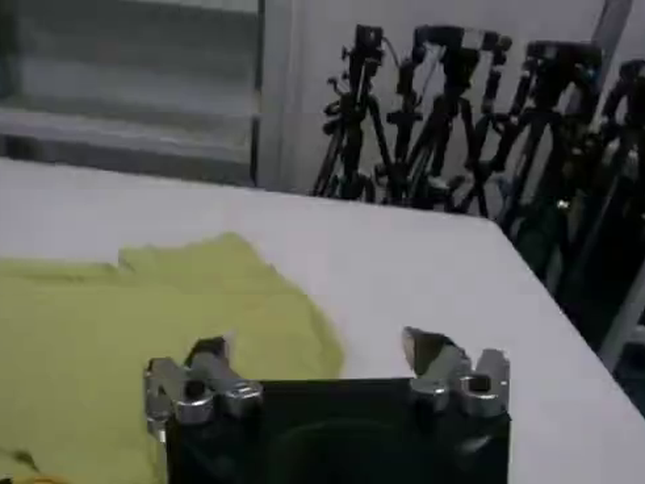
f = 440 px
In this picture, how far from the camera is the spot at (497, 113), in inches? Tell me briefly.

From where the picture was taken, the spot at (497, 113) is about 54.4 in away.

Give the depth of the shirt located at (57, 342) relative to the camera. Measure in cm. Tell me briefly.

Looking through the camera, the shirt located at (57, 342) is about 35.5 cm away.

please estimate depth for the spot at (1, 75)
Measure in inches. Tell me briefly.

From the lens, the spot at (1, 75) is about 55.7 in away.

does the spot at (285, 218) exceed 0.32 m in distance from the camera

yes

